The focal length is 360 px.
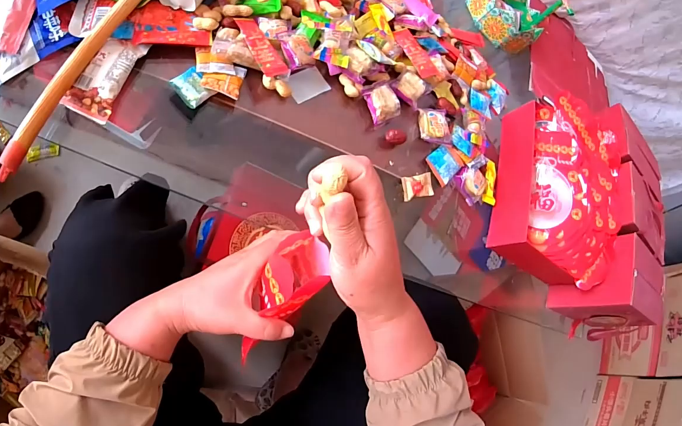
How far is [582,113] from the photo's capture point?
554 millimetres

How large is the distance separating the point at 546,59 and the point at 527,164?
0.43 meters

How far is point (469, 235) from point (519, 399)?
0.57m

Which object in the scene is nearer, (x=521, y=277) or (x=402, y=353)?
(x=402, y=353)

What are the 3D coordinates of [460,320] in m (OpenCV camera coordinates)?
(0.181, 0.157, 0.504)

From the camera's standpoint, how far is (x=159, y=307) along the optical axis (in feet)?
0.96

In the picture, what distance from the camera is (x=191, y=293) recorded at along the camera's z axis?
0.30 metres

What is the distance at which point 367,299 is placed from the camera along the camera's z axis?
0.28 m

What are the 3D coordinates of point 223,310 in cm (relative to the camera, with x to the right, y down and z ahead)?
(-9.9, 8.6, 29.6)

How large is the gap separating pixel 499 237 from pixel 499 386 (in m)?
0.61

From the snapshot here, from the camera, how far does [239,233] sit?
23.68 inches

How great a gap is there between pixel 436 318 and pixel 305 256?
0.824 feet

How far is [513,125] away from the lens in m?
0.60

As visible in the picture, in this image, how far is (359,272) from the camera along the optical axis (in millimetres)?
266

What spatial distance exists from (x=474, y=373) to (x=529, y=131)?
26.59 inches

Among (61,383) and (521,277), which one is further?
(521,277)

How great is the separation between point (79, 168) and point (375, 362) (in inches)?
33.23

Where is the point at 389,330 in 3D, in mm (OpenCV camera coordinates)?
(43, 97, 291)

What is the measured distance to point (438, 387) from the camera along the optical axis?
305mm

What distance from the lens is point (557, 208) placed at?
1.785ft
